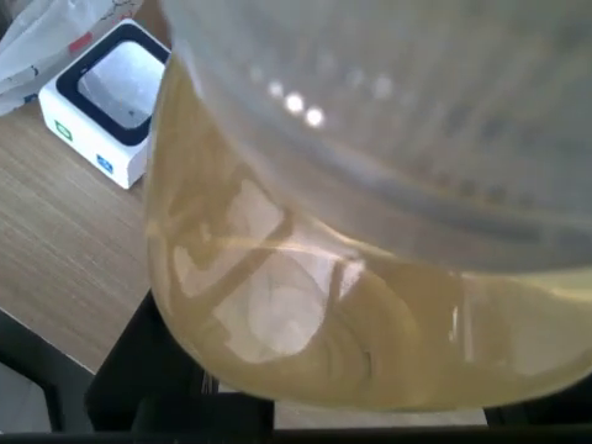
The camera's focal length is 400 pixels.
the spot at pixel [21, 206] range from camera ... 34.0 centimeters
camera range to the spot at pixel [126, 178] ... 35.5 centimeters
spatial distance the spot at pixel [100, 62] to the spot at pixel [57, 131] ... 7.1 centimeters
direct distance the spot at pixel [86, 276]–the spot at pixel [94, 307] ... 2.7 centimeters
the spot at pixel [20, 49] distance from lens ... 30.5 centimeters
